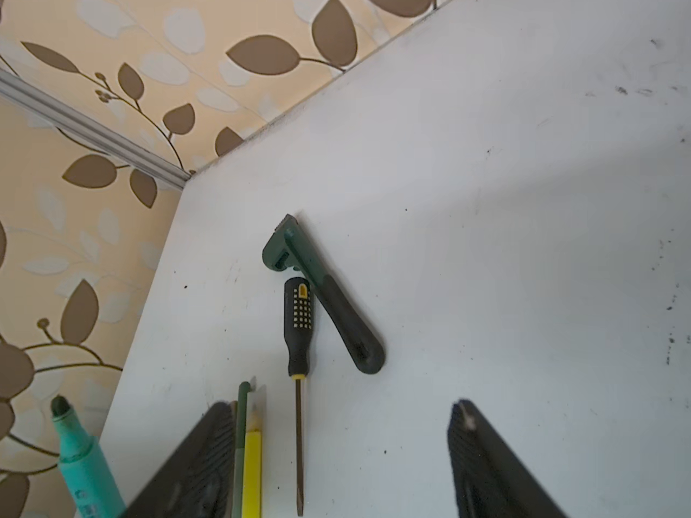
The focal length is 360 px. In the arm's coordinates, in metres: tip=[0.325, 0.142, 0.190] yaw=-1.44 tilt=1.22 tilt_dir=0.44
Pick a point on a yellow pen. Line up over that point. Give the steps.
Yellow pen: at (252, 484)
Where the gripper would land: (547, 463)
Gap right in the picture: about -0.252 m
Gap up in the picture: about -0.001 m
Picture right, in the arm's axes = (cos(yaw), sin(yaw)) = (cos(-1.44), sin(-1.44)) = (0.130, -0.991)
Picture up, in the arm's axes = (-sin(yaw), cos(yaw)) = (0.991, 0.130)
Move = gap right * picture right + gap up * picture up = -0.252 * (0.130, -0.991) + (-0.001) * (0.991, 0.130) = (-0.034, 0.250) m
Target = tip + move = (0.325, 0.142) + (-0.034, 0.250) = (0.291, 0.392) m
Length of the move = sqrt((-0.034)^2 + 0.250^2) = 0.252 m
Already lined up (within 0.02 m)? 0.252 >= 0.02, so no
